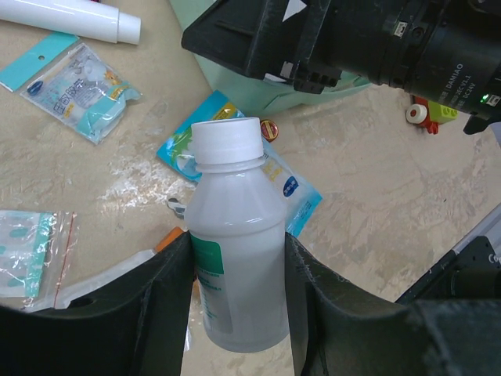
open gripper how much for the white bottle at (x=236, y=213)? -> 3.8cm.
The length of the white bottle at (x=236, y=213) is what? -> 9.8cm.
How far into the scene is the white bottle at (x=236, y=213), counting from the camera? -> 11.7cm.
